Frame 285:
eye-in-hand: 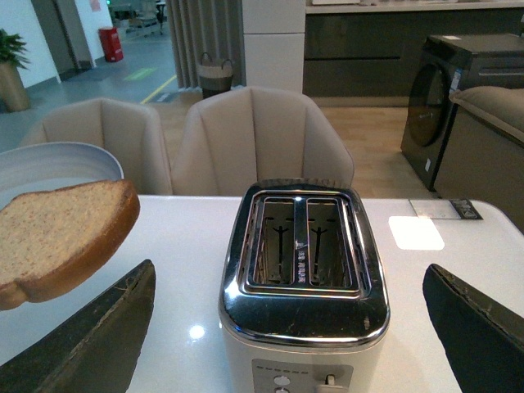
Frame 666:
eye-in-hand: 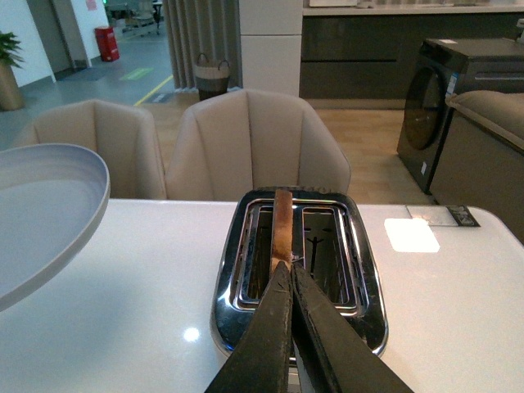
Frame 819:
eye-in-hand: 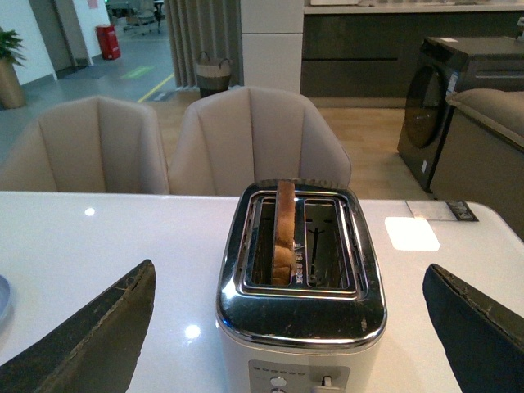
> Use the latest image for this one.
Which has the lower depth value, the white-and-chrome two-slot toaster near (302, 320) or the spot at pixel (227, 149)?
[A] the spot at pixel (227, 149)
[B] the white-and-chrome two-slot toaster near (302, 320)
[B] the white-and-chrome two-slot toaster near (302, 320)
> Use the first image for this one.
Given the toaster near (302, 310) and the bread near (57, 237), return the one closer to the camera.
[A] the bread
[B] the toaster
[A] the bread
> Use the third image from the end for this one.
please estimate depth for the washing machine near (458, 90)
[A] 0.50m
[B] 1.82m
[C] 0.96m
[B] 1.82m
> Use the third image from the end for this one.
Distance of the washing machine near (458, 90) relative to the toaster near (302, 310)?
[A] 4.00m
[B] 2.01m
[B] 2.01m
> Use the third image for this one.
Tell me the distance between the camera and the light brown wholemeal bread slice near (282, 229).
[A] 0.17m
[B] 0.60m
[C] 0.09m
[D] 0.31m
[D] 0.31m
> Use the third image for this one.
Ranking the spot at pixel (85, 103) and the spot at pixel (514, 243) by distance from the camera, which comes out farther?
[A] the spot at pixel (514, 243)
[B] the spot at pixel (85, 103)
[B] the spot at pixel (85, 103)
